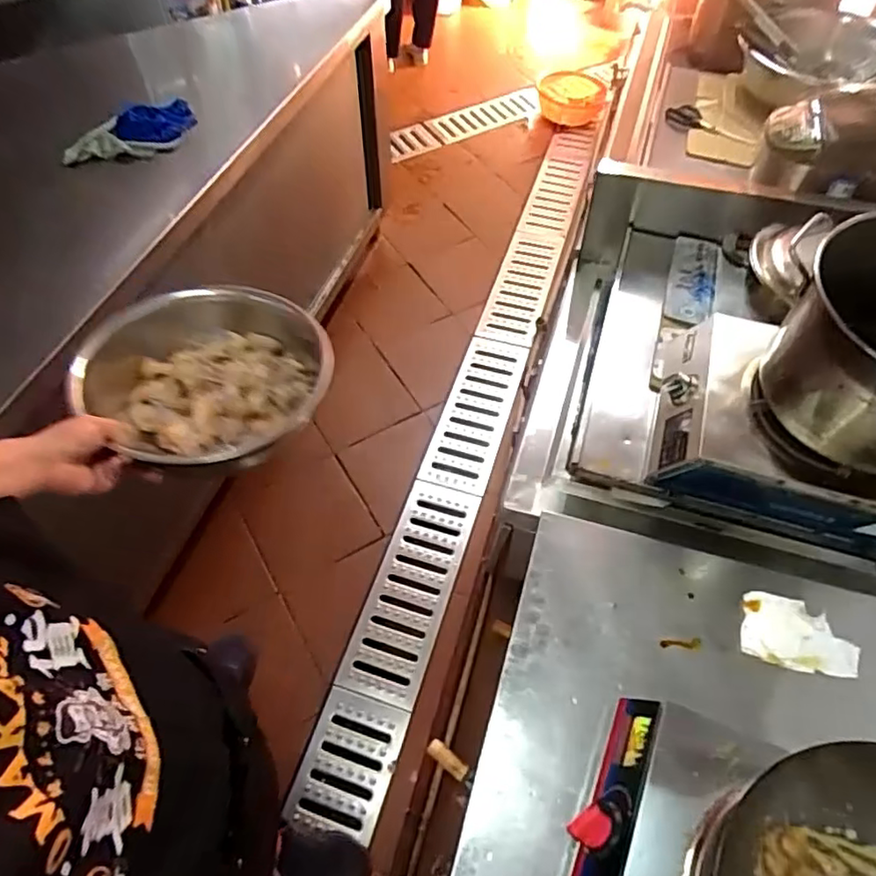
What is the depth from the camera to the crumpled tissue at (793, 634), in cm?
83.2
